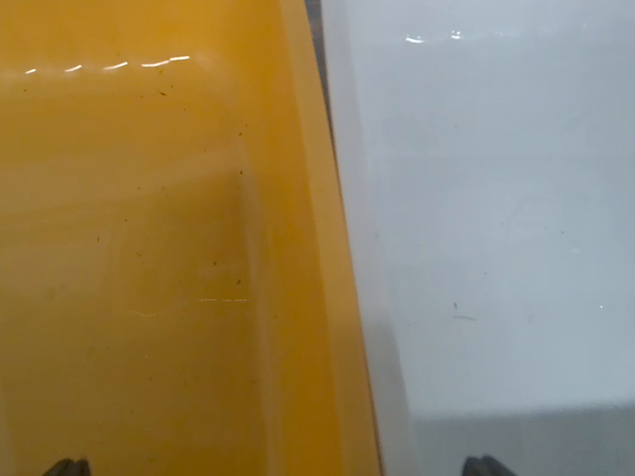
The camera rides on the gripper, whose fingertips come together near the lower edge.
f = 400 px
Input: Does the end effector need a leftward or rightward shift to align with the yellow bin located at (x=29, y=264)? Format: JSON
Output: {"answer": "left"}
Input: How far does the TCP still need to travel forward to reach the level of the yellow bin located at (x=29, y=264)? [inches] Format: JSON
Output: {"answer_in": 3.4}
